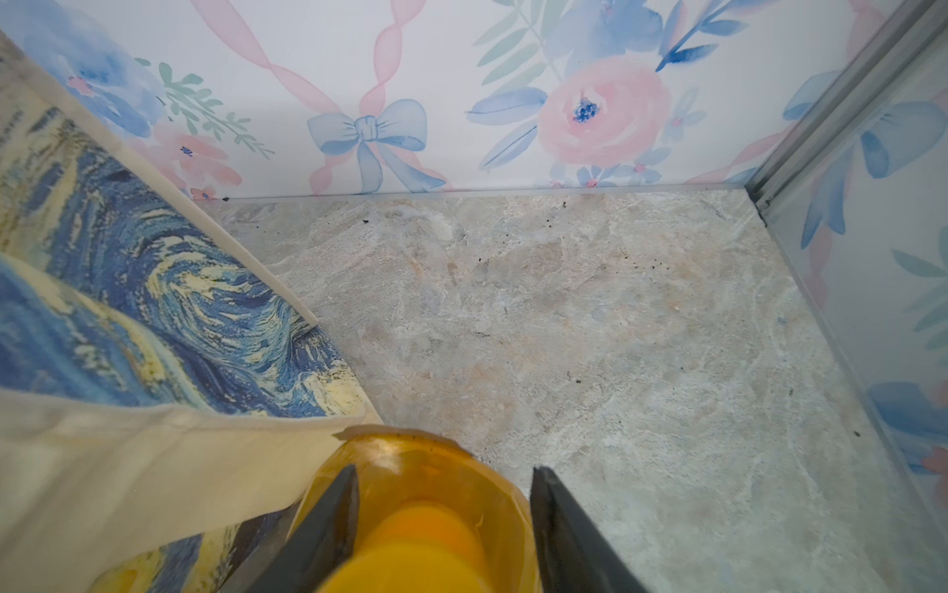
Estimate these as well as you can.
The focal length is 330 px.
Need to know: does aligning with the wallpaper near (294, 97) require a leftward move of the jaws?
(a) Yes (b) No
(a) Yes
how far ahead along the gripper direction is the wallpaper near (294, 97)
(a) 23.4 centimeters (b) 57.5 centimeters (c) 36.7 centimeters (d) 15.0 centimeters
(c) 36.7 centimeters
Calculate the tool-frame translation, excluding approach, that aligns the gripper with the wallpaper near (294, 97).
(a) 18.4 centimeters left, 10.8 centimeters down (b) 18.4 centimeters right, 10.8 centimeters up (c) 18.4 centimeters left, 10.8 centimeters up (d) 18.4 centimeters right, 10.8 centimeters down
(c) 18.4 centimeters left, 10.8 centimeters up
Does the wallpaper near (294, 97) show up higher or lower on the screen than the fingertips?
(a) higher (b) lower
(a) higher
